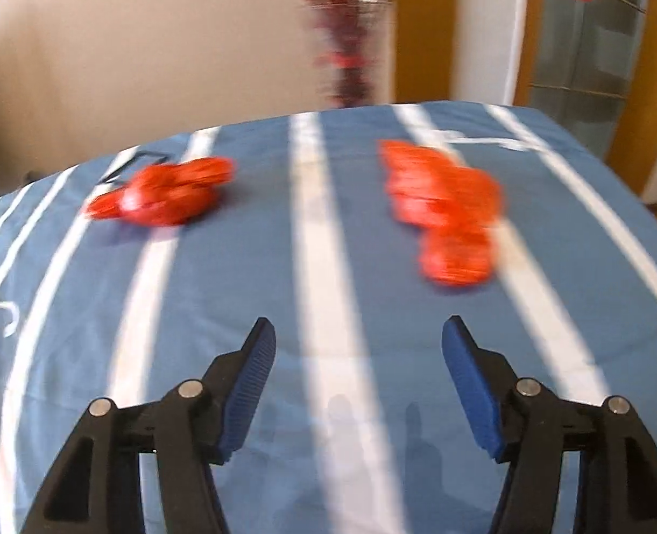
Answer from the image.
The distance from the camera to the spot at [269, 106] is 746 mm.
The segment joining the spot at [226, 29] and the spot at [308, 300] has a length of 707 mm.
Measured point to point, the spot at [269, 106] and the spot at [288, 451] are 784 mm apart.
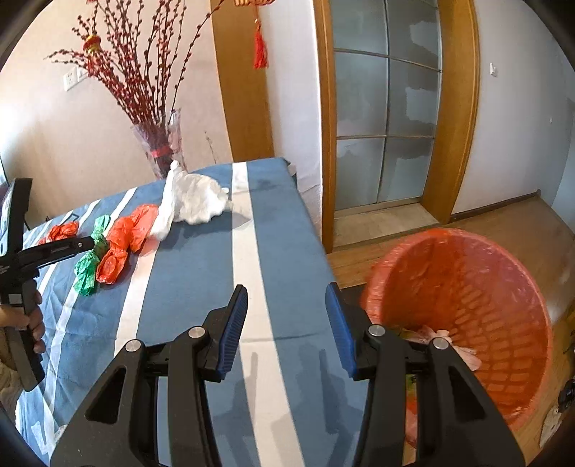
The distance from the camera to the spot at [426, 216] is 1441 mm.
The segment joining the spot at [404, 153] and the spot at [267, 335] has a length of 1498 mm.
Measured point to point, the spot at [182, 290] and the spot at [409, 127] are 1492 mm apart.
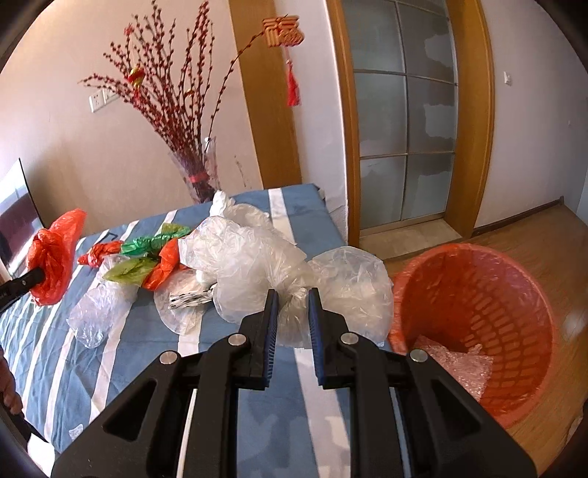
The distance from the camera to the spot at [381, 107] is 1042 mm.
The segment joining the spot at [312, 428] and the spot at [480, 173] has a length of 1581 mm.
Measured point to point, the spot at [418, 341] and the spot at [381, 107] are 1182 mm apart.
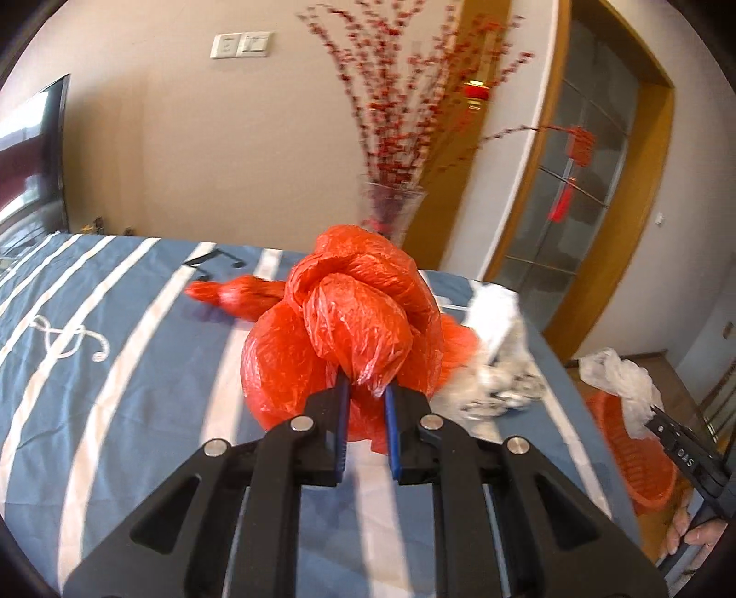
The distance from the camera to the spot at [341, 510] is 176 mm.
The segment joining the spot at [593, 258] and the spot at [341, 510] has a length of 1876 mm.
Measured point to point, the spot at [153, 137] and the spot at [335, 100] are 594 mm apart.
